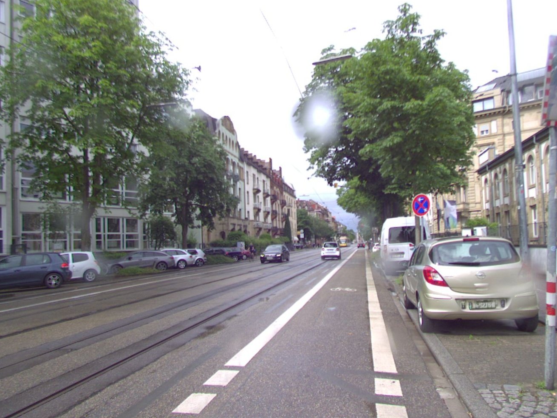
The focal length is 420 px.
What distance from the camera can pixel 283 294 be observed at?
11581 millimetres

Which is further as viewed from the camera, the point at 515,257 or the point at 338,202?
the point at 338,202

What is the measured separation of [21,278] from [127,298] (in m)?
6.90

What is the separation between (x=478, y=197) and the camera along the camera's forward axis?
5147cm

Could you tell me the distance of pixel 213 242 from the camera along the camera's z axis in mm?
53406

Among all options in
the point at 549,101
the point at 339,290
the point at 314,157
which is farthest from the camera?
the point at 314,157

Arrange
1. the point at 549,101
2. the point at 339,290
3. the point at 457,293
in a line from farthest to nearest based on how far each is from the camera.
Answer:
the point at 339,290
the point at 457,293
the point at 549,101

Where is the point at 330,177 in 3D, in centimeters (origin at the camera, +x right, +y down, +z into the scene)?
(461, -265, 3732)

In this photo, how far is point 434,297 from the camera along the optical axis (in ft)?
20.5

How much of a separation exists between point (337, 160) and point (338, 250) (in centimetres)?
739

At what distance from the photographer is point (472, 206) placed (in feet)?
170

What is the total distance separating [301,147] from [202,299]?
67.6 ft

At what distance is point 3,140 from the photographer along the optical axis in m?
25.6

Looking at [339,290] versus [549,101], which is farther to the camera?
[339,290]

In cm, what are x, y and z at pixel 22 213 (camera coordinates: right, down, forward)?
(-1790, 30, 2974)

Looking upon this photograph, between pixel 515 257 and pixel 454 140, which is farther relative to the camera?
pixel 454 140

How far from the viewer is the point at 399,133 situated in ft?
43.6

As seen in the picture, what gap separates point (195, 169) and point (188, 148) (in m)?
3.34

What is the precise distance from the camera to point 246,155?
76363mm

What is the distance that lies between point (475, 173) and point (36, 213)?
154 feet

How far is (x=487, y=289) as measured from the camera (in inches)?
238

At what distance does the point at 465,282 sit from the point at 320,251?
98.9ft

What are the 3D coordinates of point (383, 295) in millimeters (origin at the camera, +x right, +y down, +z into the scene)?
(2779, 2221, 11163)
